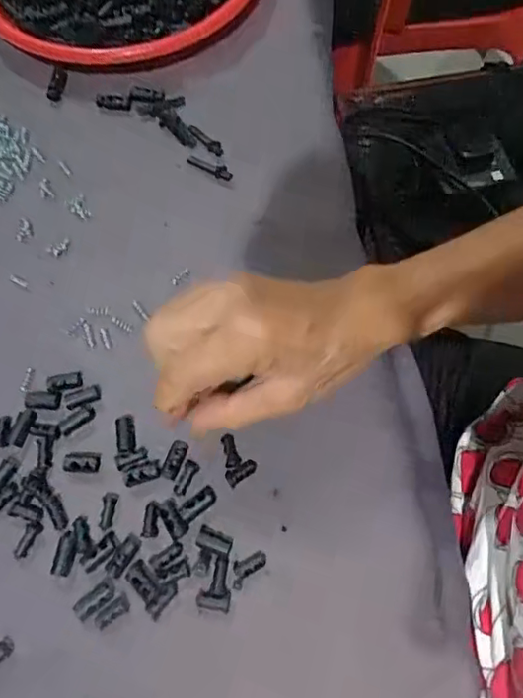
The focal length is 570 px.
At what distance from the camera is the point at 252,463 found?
0.31 m

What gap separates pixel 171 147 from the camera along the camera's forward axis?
1.270 ft

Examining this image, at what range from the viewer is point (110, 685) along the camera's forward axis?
0.28 m

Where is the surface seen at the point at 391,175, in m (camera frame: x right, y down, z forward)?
(0.125, -0.168, 0.537)

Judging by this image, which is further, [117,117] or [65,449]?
[117,117]

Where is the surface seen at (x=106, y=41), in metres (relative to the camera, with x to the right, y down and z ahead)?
(-0.112, -0.222, 0.397)

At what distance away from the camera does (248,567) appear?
295mm

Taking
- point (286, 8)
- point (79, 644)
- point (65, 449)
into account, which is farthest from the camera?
point (286, 8)

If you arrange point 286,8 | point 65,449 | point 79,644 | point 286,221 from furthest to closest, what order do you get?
1. point 286,8
2. point 286,221
3. point 65,449
4. point 79,644

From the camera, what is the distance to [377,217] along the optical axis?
1.807ft

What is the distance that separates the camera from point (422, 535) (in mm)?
303

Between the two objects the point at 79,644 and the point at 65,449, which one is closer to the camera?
the point at 79,644

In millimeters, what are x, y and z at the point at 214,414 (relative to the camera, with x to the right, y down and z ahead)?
(-23, 32, 284)

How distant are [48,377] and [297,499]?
158mm

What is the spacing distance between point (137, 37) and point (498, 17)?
1.603 ft

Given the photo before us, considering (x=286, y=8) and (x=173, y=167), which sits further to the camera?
(x=286, y=8)

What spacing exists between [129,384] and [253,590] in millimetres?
129

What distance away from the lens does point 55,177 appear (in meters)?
0.38

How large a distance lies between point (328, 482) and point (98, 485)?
12.4 cm

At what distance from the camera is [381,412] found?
1.104ft

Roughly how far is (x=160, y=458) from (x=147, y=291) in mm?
103

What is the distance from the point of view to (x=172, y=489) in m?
0.31

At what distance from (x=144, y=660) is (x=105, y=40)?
1.287 ft
